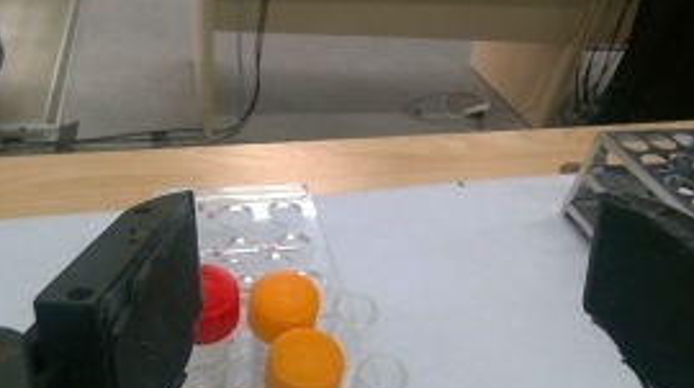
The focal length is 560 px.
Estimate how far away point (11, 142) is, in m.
1.537
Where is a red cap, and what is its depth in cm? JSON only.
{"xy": [217, 322], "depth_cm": 15.2}
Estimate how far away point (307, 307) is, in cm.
16.2
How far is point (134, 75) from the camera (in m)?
1.941
